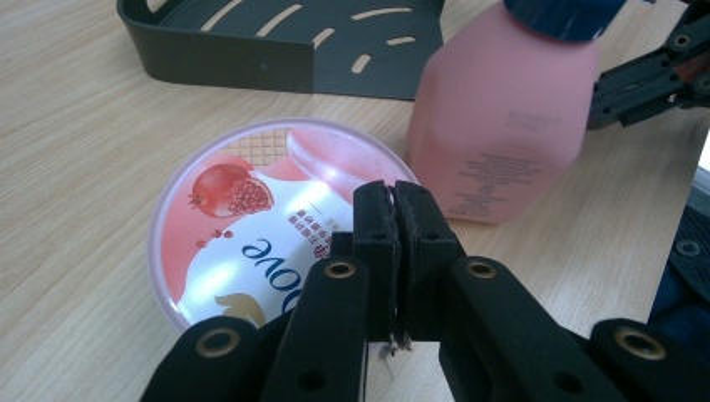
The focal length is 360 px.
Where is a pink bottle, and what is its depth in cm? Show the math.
Pixel: (501, 113)
Edges: (422, 76), (585, 123)
Apparent span = √((585 − 422)² + (123 − 76)²) = 170 px
Physical span ≈ 7.1 cm
Distance from the camera = focal length × physical span ÷ apparent span = 360 × 7.1 ÷ 170 = 15.0 cm
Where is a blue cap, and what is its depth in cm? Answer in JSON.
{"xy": [570, 20], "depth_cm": 12.0}
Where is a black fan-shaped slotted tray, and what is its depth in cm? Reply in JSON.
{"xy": [327, 46], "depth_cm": 28.0}
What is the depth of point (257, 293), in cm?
11.1
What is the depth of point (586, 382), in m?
0.046
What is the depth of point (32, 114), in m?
0.223
